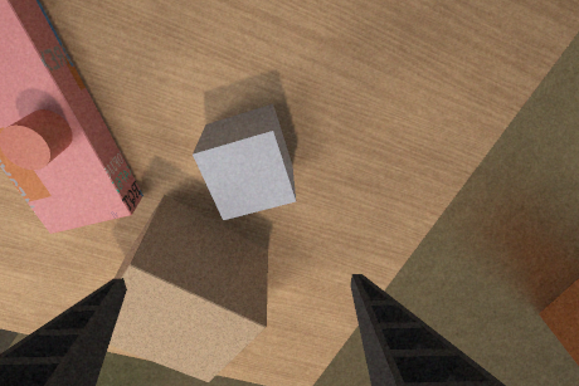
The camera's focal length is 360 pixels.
By how much, and which way, is pixel (264,314) off to the side of the gripper, in metres?
right 0.006 m
please estimate depth for the box @ (190,292)
1. 0.069 m
2. 0.035 m
3. 0.263 m
4. 0.135 m
3
How far should you strafe to line up with the box @ (16,79)?
1. right 0.157 m
2. left 0.157 m
2
Estimate how far the cylinder @ (35,140) sits to the left or right of the gripper tips.
1. right 0.138 m
2. left 0.138 m
2
How far forward is the cylinder @ (35,140), measured from the fingertips along where the gripper points?
1. 0.046 m
2. 0.066 m
3. 0.095 m
4. 0.136 m
4
Along the gripper's pointing direction, how far is the fingertip plane from the cube @ (246,162)?
1. 0.070 m
2. 0.140 m
3. 0.282 m
2
